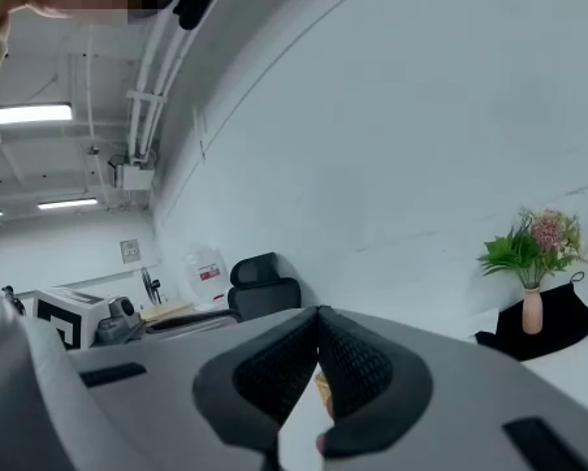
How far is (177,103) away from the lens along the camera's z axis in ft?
6.098

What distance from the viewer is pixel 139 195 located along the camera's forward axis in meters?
3.665

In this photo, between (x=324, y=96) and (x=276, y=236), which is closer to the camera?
(x=324, y=96)

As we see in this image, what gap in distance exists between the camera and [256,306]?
1.080 meters

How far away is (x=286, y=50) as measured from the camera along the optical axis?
0.754 meters

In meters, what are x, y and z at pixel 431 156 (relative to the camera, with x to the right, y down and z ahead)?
(0.413, -0.232, 0.475)

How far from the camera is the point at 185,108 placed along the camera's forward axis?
5.679 feet

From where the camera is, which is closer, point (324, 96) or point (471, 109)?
point (471, 109)

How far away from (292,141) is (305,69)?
1.142 ft

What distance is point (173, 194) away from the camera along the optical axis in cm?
241.5

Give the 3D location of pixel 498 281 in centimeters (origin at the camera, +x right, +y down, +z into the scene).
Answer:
(58.9, 16.1, 39.7)

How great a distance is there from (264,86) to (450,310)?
1340mm

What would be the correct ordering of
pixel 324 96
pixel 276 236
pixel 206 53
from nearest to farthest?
1. pixel 324 96
2. pixel 276 236
3. pixel 206 53

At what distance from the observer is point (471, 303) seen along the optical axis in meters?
0.464

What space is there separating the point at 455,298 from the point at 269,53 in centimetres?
143.4

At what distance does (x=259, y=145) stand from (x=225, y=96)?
23.60 inches

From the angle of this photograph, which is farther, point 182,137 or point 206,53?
point 182,137

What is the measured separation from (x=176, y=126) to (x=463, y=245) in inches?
109.46

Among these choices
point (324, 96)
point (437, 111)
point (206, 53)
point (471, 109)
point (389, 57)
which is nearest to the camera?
point (471, 109)

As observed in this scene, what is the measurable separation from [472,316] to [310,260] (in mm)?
678

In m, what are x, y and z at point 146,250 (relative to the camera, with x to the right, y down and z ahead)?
(-3.384, 0.419, 4.099)

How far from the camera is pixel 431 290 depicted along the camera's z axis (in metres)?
0.558

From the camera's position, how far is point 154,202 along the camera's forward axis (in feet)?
11.726
